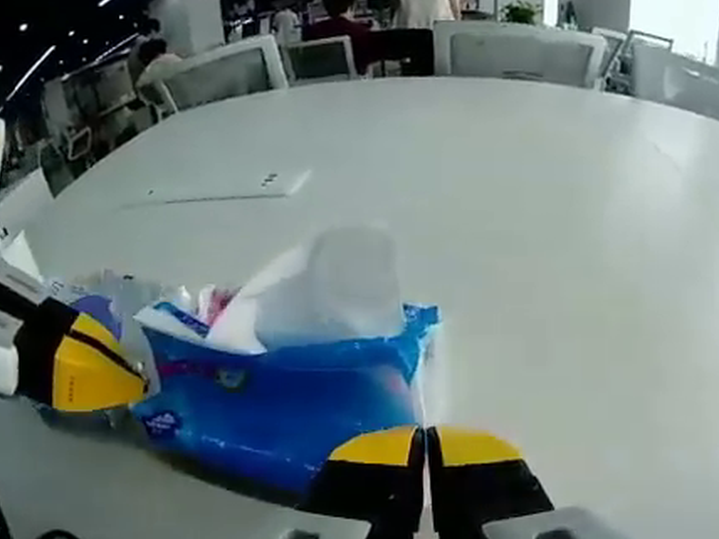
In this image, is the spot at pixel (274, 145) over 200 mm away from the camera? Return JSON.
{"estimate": true}
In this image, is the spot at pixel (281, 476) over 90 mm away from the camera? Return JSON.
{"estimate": true}
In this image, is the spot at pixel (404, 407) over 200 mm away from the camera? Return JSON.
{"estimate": false}
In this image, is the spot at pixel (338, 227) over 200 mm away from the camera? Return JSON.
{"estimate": true}
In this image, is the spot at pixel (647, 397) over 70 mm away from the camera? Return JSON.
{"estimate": true}
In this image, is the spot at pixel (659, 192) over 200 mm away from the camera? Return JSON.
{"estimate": true}
